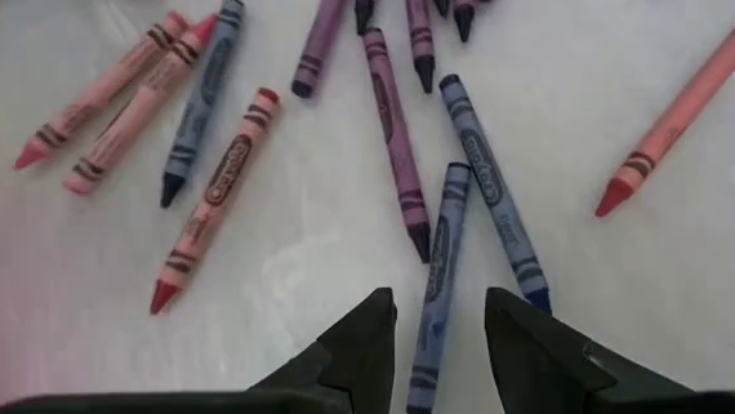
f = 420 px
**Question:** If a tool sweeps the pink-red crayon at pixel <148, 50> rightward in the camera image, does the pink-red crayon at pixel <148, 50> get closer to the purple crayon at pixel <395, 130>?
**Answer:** Yes

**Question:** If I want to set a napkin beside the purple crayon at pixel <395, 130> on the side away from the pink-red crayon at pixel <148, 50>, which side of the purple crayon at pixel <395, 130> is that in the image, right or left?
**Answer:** Right

